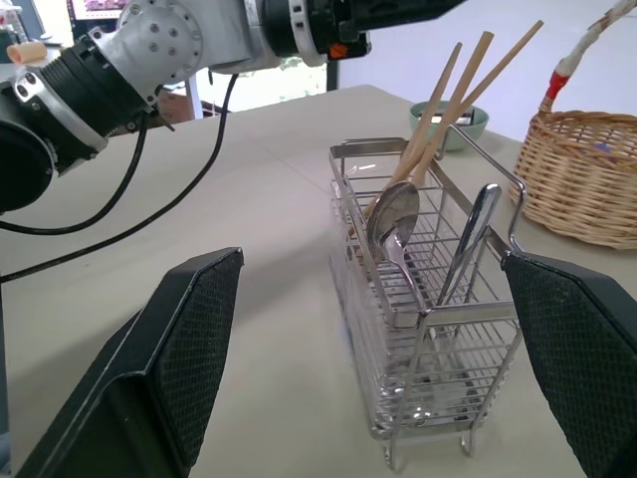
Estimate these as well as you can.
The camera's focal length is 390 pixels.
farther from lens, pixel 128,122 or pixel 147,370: pixel 128,122
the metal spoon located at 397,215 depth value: 0.236 meters
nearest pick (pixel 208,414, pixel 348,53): pixel 208,414
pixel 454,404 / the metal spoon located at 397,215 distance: 0.132 meters
